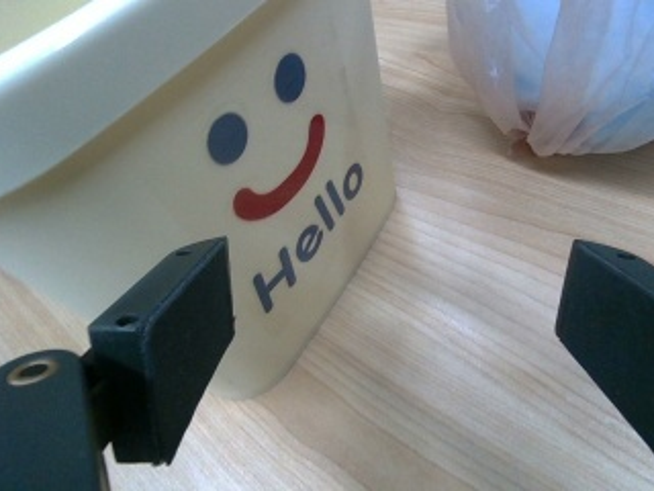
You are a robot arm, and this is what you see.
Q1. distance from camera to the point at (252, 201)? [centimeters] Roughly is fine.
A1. It's about 14 centimeters away.

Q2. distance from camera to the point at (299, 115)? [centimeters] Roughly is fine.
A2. It's about 15 centimeters away.

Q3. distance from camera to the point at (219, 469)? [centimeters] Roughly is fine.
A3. It's about 18 centimeters away.

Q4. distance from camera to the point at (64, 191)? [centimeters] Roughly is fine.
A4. It's about 10 centimeters away.

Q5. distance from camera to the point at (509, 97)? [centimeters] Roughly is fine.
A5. It's about 18 centimeters away.

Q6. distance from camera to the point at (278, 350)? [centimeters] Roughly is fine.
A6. It's about 18 centimeters away.

